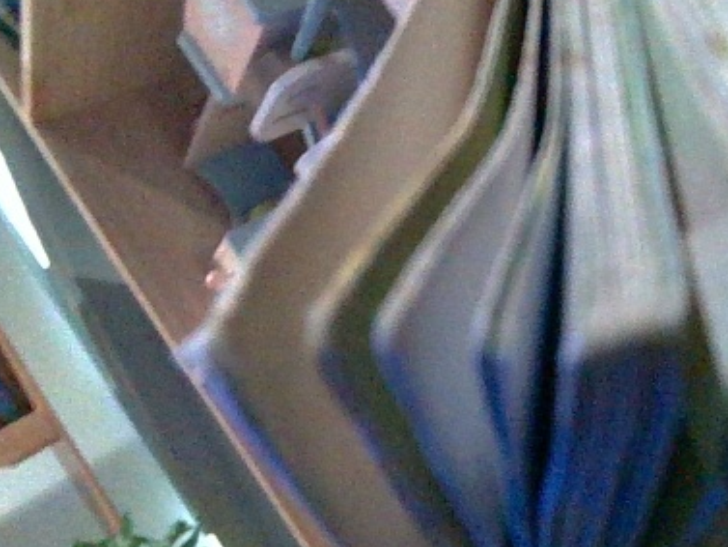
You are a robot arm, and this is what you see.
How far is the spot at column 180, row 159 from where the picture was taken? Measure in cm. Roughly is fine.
93 centimetres
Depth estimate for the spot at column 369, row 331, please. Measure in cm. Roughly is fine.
7 centimetres
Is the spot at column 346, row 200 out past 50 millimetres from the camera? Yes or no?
yes
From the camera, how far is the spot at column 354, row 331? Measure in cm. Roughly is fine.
7 centimetres
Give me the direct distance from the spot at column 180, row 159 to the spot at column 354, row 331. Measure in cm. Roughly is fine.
89 centimetres
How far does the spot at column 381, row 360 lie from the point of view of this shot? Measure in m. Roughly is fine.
0.07 metres
